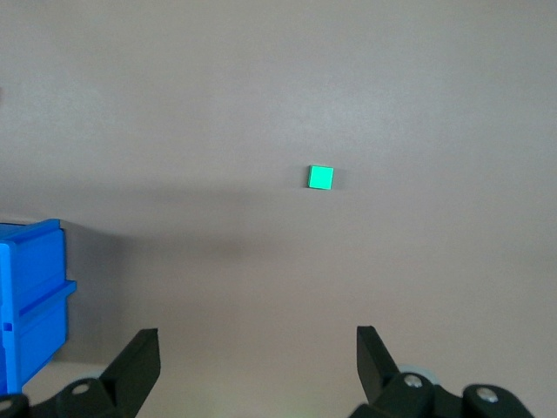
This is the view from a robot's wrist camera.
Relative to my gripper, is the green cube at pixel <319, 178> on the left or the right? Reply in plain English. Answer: The lateral correction needed for the green cube at pixel <319, 178> is to the right.
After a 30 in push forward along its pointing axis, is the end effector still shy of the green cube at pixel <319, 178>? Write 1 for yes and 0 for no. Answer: 0
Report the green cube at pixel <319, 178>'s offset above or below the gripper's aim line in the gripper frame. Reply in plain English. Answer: The TCP, moving up or down in the gripper frame to center on the green cube at pixel <319, 178>, needs to go 2.6 in up.
